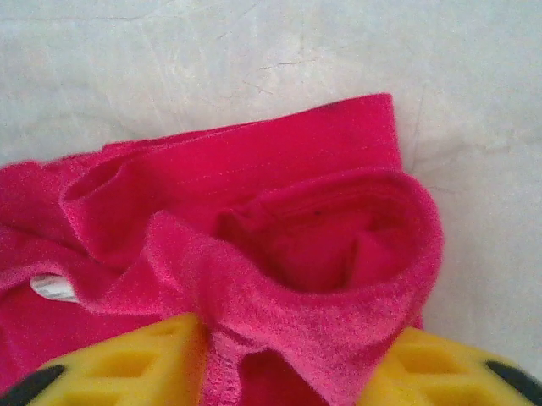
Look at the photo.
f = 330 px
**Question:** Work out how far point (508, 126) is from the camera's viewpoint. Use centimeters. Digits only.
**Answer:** 9

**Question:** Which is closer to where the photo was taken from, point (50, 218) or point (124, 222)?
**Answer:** point (124, 222)

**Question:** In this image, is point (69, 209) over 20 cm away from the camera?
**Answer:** No.

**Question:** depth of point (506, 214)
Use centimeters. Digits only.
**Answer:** 10

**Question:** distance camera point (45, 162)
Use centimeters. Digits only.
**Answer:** 17

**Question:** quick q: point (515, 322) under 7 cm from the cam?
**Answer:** No.

